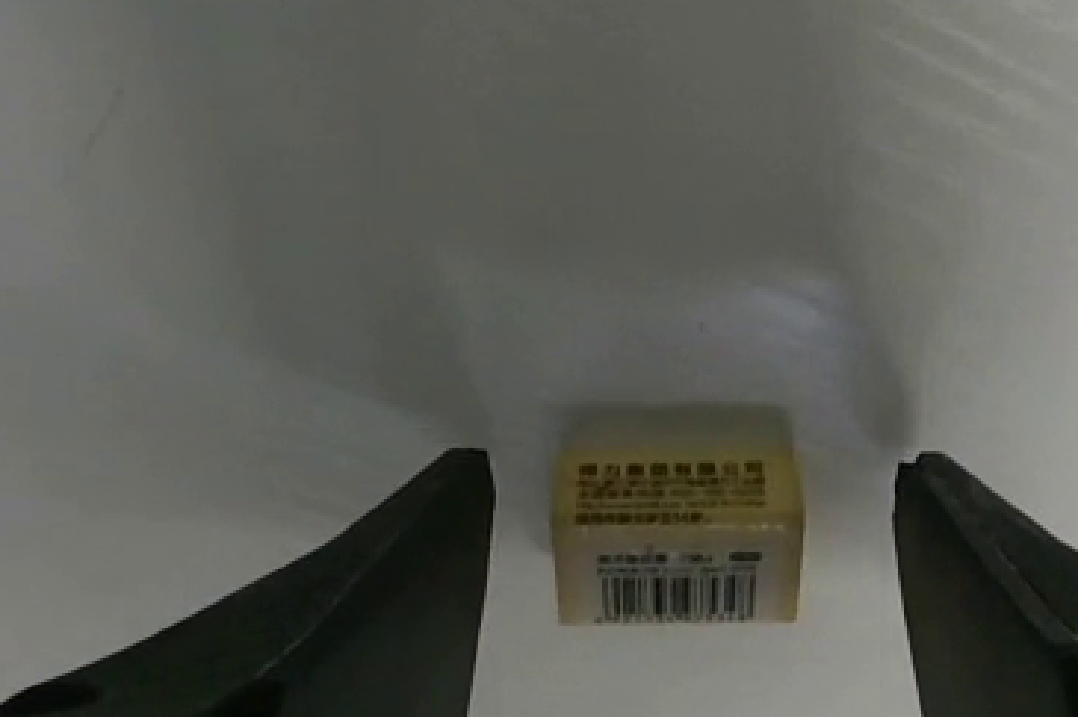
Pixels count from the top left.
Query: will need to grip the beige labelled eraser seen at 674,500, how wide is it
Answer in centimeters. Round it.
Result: The beige labelled eraser seen at 674,500: about 3 centimeters.
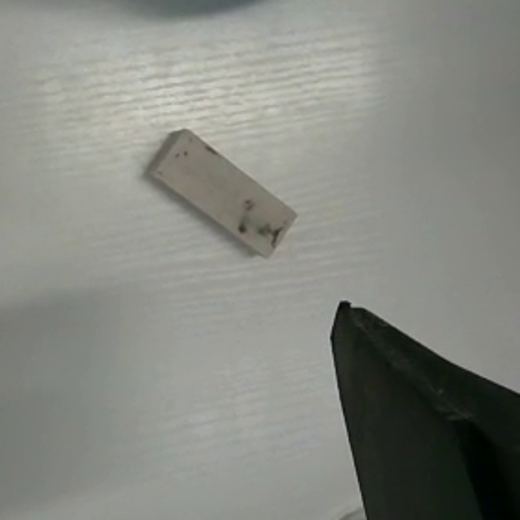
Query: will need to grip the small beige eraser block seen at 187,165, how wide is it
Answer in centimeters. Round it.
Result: The small beige eraser block seen at 187,165: about 2 centimeters.
